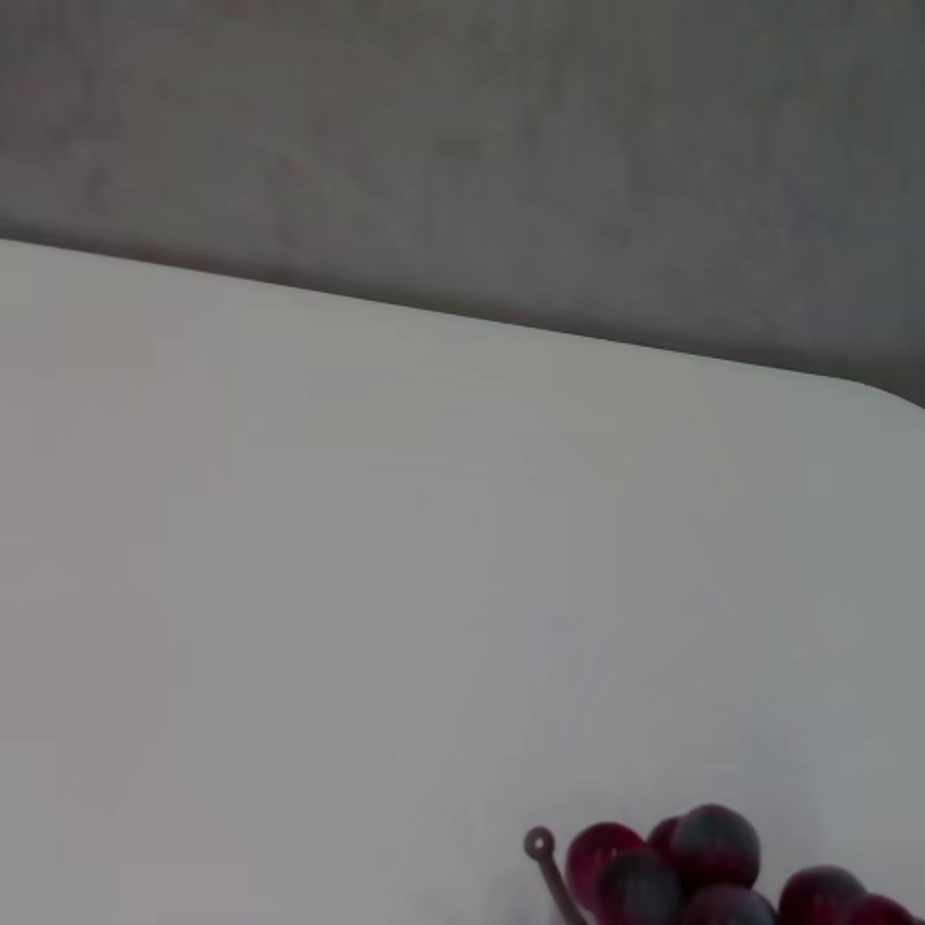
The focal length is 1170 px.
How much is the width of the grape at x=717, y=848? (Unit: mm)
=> 17 millimeters
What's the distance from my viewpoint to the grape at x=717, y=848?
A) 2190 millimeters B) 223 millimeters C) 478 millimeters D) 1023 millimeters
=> B
